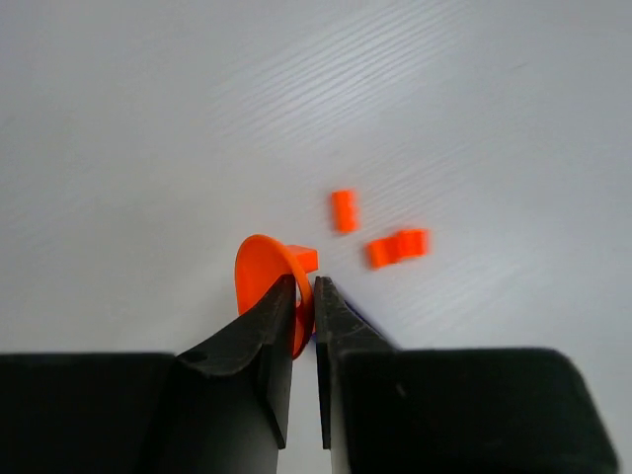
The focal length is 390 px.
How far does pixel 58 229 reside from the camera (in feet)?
0.66

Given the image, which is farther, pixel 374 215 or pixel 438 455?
pixel 374 215

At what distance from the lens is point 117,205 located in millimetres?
207

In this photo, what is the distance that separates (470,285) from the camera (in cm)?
26.1

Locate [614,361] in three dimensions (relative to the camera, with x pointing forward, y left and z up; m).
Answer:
(0.293, -0.227, -0.092)

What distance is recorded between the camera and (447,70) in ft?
0.83

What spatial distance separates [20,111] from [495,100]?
0.28 meters

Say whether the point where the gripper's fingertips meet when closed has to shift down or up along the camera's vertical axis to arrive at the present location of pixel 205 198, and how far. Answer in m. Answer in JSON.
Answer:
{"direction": "up", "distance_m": 0.041}

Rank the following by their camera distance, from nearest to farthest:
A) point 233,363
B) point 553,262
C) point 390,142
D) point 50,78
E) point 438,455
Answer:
1. point 438,455
2. point 233,363
3. point 50,78
4. point 390,142
5. point 553,262

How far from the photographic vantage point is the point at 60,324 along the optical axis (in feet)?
0.66

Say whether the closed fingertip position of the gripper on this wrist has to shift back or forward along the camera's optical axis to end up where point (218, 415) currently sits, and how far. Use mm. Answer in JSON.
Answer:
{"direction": "back", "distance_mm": 100}

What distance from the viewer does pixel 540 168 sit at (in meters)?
0.27

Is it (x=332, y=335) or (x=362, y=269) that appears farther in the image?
(x=362, y=269)

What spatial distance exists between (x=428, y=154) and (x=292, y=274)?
151 mm

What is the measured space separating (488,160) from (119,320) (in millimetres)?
250

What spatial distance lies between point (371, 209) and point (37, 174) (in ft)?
0.61

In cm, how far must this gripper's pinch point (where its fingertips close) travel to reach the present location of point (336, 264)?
8.9

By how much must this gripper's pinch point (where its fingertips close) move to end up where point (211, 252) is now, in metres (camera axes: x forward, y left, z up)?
(0.070, 0.055, 0.011)

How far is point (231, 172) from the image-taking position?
0.725 ft

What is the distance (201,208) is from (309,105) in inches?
3.48

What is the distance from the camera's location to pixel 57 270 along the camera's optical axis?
0.659 ft

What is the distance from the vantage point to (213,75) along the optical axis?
217 millimetres

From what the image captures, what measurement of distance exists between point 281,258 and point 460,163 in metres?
0.17

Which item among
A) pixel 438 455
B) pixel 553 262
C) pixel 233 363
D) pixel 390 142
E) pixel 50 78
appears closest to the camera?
pixel 438 455

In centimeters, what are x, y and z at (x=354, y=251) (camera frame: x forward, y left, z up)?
(24.0, -2.2, -0.5)

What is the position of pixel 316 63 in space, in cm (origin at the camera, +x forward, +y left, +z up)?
(23.1, 0.1, 10.8)
